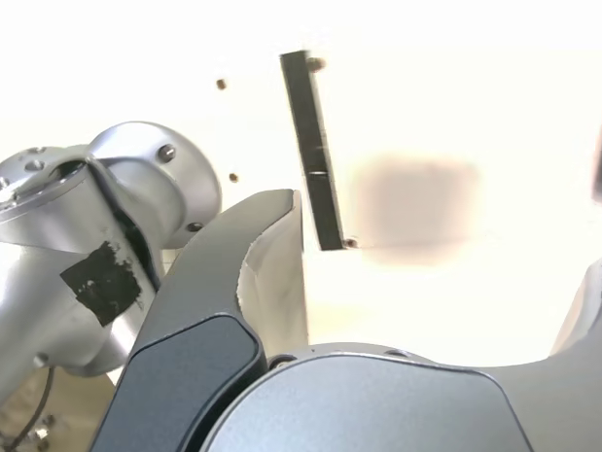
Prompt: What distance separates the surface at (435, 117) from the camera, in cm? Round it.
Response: ~24 cm

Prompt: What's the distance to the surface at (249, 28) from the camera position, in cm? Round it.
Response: ~23 cm

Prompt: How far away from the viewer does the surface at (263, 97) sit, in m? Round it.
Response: ~0.25 m

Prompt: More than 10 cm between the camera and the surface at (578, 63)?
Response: yep

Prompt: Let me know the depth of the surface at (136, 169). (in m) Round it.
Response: ~0.25 m

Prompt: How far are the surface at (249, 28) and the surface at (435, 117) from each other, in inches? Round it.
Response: ~5 in

